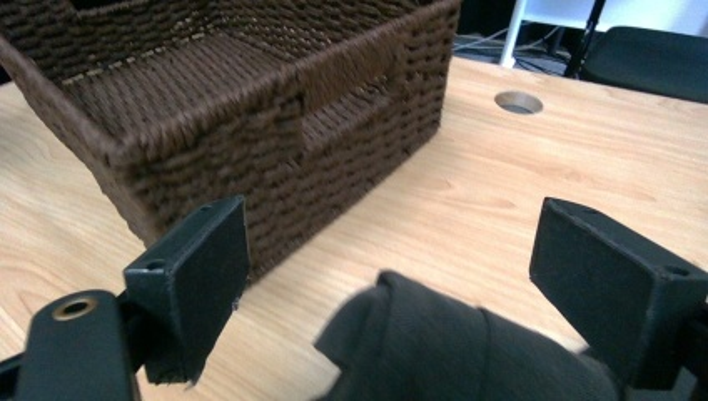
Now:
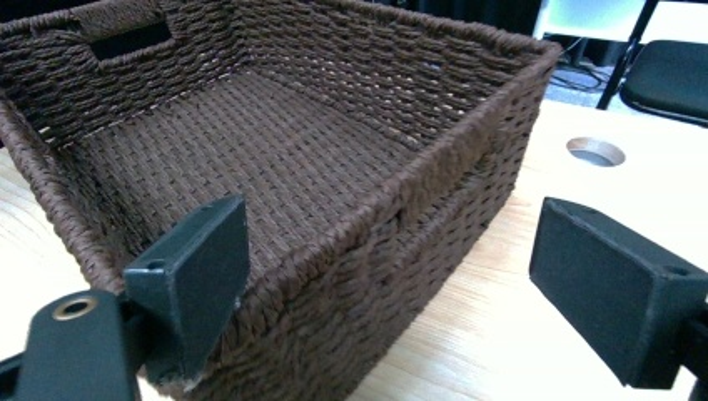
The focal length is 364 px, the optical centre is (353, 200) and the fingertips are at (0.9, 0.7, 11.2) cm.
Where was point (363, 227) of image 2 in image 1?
[264, 93]
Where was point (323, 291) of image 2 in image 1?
[232, 136]
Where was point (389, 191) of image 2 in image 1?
[287, 72]
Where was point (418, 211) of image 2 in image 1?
[319, 101]
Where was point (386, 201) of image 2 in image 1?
[283, 78]
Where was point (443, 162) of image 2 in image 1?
[338, 64]
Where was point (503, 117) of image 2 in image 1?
[402, 43]
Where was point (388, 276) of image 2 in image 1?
[300, 156]
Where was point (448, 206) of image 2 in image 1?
[358, 114]
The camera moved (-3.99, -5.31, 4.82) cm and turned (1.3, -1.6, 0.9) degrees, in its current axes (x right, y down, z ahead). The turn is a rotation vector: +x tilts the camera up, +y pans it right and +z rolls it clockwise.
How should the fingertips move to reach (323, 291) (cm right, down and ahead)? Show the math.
In image 1: (232, 136)
Lens distortion: small
Corrected for the turn = (232, 136) rotated by (-1.3, 1.6, -0.9) degrees = (243, 147)
Shift in y = 147 - 291 = -144 px
Pixels from centre = 147 - 200 = -53 px
Depth = (focal length * move down - pixels from centre * move ahead) / shift = (364 * (-5.31) - (-53) * 4.82) / (-144) = (-1932.84 - (-255.46)) / (-144) = -1677.38 / (-144) = 11.6 cm
Right of the camera = (x - centre x) * depth / focal length = (323 - 353) * 11.6 / 364 = -1.0 cm
Down from the camera = (y - centre y) * depth / focal length = (291 - 200) * 11.6 / 364 = 2.9 cm
From the fingertips = (right, down, depth) - fingertips = (-1.0, 2.9, 11.6) - (0.9, 0.7, 11.2) = (-1.9, 2.2, 0.4) cm
Would closing now pinch that exact spot? no
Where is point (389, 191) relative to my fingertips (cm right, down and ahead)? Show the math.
In image 1: (287, 72)
Lens distortion: small
Corrected for the turn = (287, 72) rotated by (-1.3, 1.6, -0.9) degrees = (296, 83)
Shift in y = 83 - 191 = -108 px
Pixels from centre = 83 - 200 = -117 px
Depth = (focal length * move down - pixels from centre * move ahead) / shift = (364 * (-5.31) - (-117) * 4.82) / (-108) = (-1932.84 - (-563.94)) / (-108) = -1368.9 / (-108) = 12.7 cm
Right of the camera = (x - centre x) * depth / focal length = (389 - 353) * 12.7 / 364 = 1.3 cm
Down from the camera = (y - centre y) * depth / focal length = (191 - 200) * 12.7 / 364 = -0.3 cm
From the fingertips = (right, down, depth) - fingertips = (1.3, -0.3, 12.7) - (0.9, 0.7, 11.2) = (0.4, -1.0, 1.5) cm
Would closing now pinch that exact spot? no
